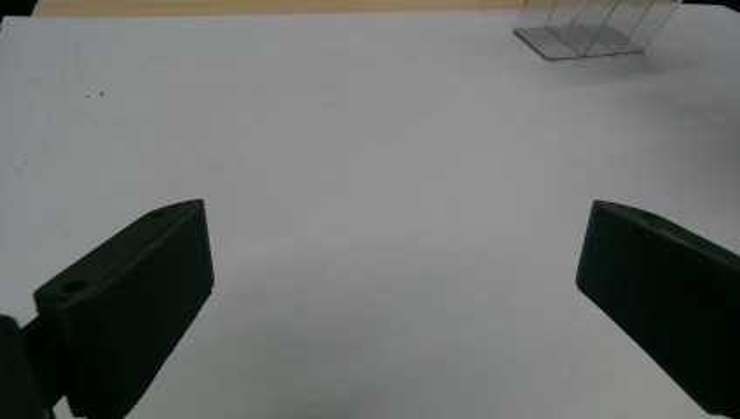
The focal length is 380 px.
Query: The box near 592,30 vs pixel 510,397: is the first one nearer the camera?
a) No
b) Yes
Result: a
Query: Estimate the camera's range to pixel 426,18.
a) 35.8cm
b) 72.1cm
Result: a
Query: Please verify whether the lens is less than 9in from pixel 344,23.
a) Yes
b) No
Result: b
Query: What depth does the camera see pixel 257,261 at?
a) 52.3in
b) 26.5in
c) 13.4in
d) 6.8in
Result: d
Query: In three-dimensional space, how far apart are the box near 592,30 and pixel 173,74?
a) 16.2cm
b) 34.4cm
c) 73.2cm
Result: b
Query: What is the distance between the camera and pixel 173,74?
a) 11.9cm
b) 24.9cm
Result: b
